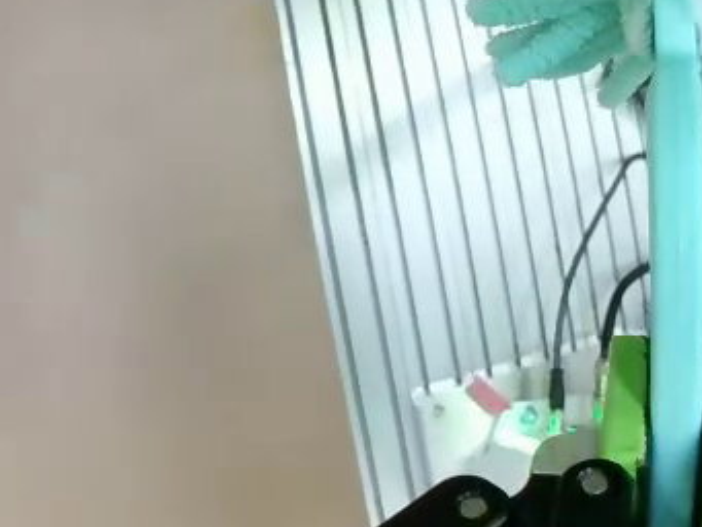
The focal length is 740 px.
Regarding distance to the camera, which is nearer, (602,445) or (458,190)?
(602,445)

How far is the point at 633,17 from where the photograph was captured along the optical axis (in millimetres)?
126

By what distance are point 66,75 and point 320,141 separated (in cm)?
17.2

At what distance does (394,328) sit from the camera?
50.9 cm

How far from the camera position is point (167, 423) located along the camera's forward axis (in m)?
0.42

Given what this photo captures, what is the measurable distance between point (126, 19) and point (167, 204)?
119 mm

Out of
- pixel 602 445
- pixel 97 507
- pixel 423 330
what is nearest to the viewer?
pixel 602 445

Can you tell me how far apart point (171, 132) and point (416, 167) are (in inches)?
7.06

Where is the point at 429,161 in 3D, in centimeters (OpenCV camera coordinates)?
(5.6, -7.3, 52.7)

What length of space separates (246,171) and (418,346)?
173 millimetres

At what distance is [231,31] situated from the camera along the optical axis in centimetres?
45.3

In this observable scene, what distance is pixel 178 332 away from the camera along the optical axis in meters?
0.42

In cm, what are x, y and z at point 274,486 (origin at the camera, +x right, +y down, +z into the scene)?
(-4.6, 13.7, 43.9)

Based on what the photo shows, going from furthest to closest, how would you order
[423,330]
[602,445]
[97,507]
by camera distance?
[423,330], [97,507], [602,445]

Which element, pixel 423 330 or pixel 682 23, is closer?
pixel 682 23

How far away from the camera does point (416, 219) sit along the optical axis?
0.52m

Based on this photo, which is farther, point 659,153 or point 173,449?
point 173,449

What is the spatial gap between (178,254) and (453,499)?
1.134 feet

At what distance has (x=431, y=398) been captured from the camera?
20.29 inches

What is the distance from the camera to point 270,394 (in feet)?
1.46

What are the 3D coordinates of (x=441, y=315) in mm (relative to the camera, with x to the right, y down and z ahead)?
(64, 38, 525)

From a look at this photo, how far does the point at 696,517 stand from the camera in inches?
4.60

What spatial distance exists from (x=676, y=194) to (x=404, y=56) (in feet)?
1.40
